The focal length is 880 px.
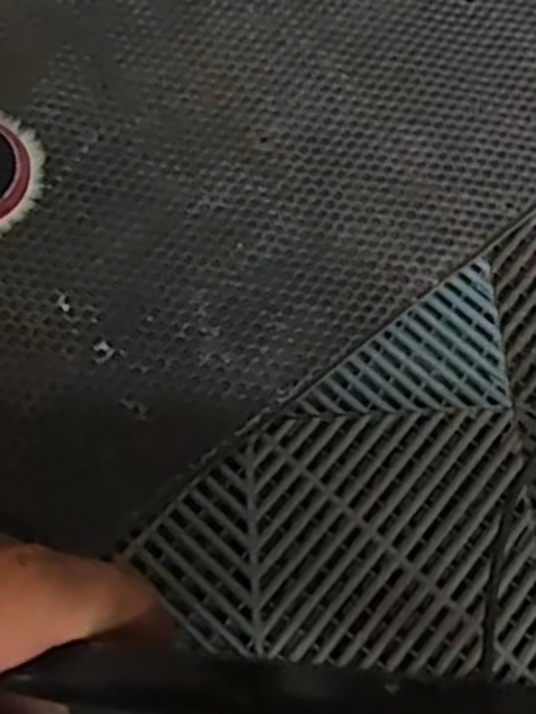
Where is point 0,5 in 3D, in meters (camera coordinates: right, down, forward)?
(-0.230, -0.301, 0.728)

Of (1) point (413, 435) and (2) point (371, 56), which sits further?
(2) point (371, 56)

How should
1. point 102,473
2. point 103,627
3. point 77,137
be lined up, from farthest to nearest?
1. point 77,137
2. point 102,473
3. point 103,627

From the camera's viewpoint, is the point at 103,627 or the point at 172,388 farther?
the point at 172,388

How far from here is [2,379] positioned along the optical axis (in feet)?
2.068

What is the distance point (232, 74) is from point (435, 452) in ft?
1.139

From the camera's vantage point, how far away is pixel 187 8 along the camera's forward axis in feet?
2.404

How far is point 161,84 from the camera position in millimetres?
715

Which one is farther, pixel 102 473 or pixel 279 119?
pixel 279 119

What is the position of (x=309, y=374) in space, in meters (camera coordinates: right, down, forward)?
(0.030, 0.012, 0.647)

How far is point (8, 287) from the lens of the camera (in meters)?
0.658

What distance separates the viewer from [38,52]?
0.713 m

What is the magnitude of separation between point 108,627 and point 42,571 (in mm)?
19

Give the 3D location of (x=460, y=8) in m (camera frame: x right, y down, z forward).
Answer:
(0.168, -0.303, 0.738)

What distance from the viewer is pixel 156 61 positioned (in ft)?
2.365

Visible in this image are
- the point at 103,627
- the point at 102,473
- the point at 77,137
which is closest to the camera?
the point at 103,627

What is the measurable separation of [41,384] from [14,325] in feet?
0.173

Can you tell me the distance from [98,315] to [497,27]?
1.384ft

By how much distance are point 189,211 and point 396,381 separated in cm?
20.7

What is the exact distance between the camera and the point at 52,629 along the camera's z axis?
18.1cm

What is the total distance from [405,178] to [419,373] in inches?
6.25

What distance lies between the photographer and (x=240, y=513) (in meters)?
0.630

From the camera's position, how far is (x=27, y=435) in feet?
2.033
